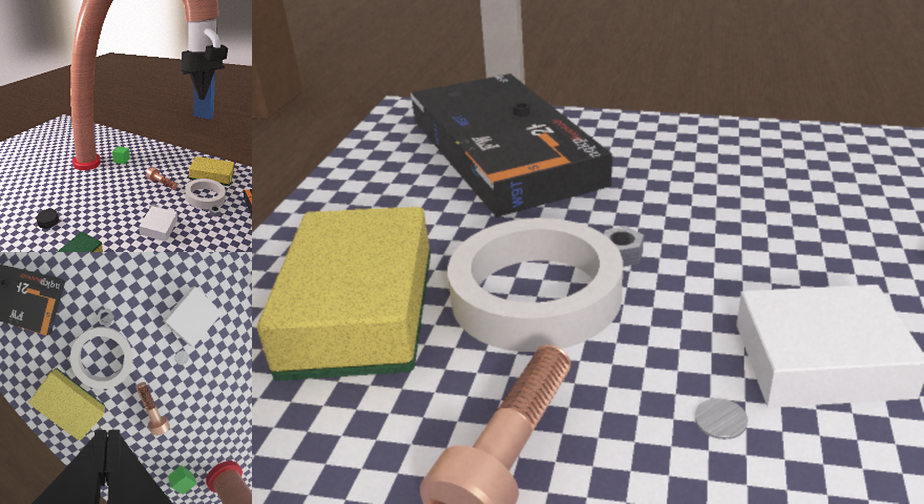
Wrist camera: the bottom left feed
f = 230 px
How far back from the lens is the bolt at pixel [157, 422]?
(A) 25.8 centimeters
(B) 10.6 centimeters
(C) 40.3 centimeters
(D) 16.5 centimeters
C
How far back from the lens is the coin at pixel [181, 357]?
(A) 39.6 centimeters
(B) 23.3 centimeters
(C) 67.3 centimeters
A
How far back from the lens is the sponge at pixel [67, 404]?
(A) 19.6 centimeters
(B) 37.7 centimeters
B
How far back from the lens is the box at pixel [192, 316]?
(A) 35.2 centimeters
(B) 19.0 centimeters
A
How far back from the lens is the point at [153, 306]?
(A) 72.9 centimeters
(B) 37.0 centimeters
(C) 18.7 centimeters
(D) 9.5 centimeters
B
